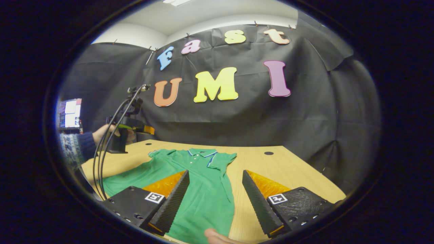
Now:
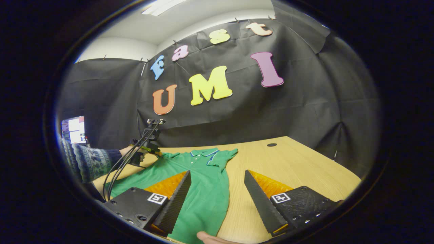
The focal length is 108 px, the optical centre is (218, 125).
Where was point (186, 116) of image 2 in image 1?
[187, 112]
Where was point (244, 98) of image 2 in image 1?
[249, 104]
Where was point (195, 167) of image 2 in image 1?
[194, 168]
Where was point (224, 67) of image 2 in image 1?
[234, 69]
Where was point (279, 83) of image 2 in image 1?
[286, 94]
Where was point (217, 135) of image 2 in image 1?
[216, 136]
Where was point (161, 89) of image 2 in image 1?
[165, 81]
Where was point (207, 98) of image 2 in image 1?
[211, 97]
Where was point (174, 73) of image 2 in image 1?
[181, 66]
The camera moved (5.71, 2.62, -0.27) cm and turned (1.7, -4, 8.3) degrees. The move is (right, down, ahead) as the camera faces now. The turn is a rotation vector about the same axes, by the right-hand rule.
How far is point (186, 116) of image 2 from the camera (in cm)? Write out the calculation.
Same point in image 1: (187, 112)
Lens distortion: small
With the camera's turn undone = (187, 112) rotated by (-1.7, 4, -8.3) degrees = (194, 119)
Disparity in x = 194 − 186 = 8 px, too small to triangulate
Estimated depth ≈ 83.3 cm
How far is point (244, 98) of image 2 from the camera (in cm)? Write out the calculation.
Same point in image 1: (249, 104)
Lens distortion: too large to triangulate
Estimated depth ≈ 65.6 cm
